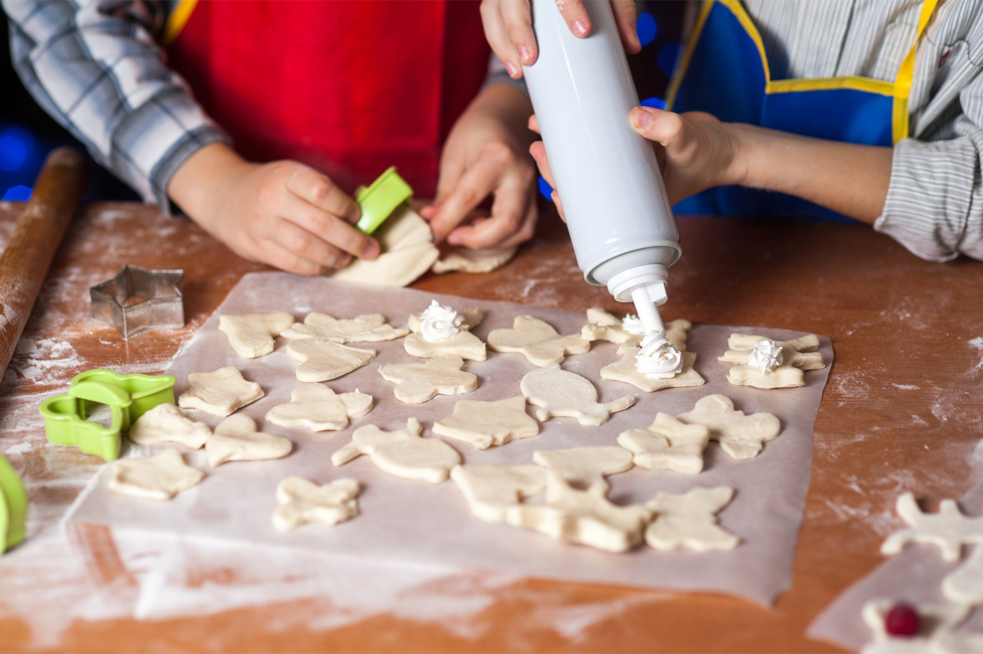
Q: Determine whether the metal star cookie cutter seen at x=139, y=301 is narrower than 9.2cm.
Options: No | Yes
A: Yes
Q: In the real world which is larger: the parchment paper sheet seen at x=444, y=509 or the green plastic cookie cutter seen at x=109, y=394?
Options: the green plastic cookie cutter | the parchment paper sheet
A: the parchment paper sheet
Q: What would a ruler say the raw cookie dough shape seen at x=582, y=517 is, lengthwise?
Options: 6.6cm | 10.8cm
A: 6.6cm
